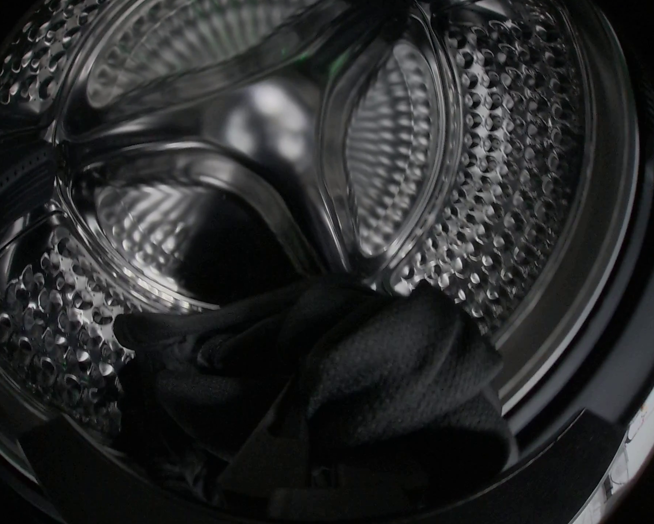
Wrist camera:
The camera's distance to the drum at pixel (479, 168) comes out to 0.198 m.
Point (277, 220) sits 0.190 m from the camera.
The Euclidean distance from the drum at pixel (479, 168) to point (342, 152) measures 0.193 m.
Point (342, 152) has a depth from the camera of 0.170 m.
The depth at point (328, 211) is 0.200 m.
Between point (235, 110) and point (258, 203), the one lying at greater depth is point (258, 203).
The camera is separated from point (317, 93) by 0.132 m.
